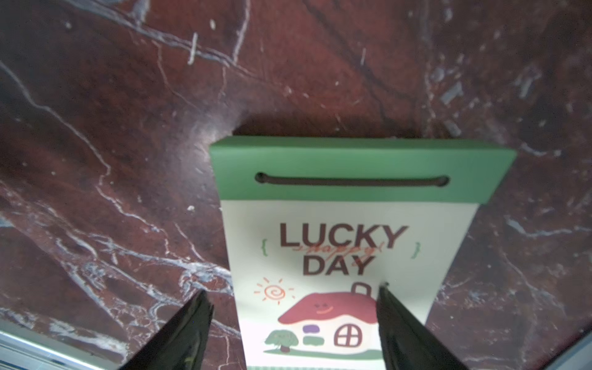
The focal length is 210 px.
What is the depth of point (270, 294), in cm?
9.6
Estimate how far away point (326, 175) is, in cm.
6.7
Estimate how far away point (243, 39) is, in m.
0.069
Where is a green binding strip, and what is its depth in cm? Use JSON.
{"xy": [475, 163], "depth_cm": 6.4}
